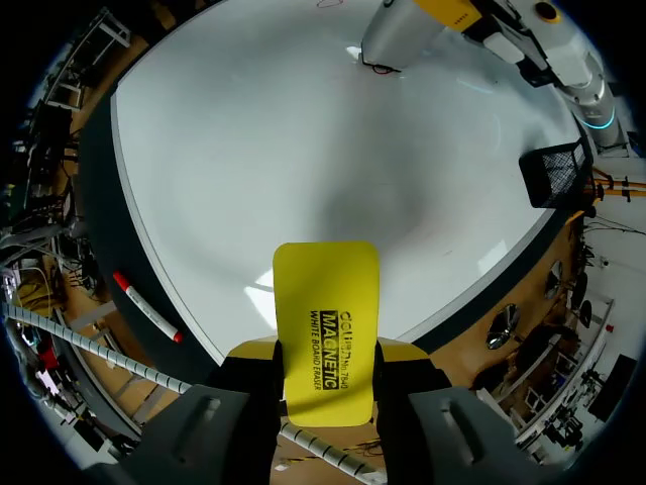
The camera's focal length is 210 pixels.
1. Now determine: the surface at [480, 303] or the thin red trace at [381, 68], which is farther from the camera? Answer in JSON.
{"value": "surface at [480, 303]"}
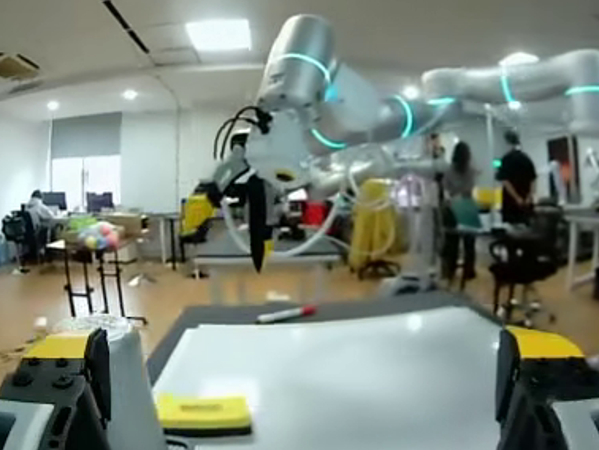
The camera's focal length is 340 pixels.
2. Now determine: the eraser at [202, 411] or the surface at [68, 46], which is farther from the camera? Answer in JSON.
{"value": "surface at [68, 46]"}
